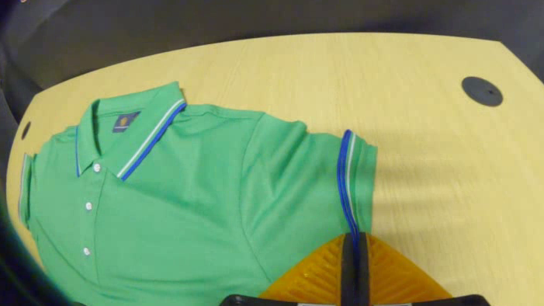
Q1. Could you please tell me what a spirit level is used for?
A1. A spirit level is used to check whether a surface is perfectly horizontal or vertical.

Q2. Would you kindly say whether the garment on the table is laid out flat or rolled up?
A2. The garment is laid out flat on the table.

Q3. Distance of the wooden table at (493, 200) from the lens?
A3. 5.0 inches.

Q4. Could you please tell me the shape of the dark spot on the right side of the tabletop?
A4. The dark spot on the right side of the tabletop is round.

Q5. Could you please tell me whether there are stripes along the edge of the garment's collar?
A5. Yes, there are stripes along the edge of the collar.

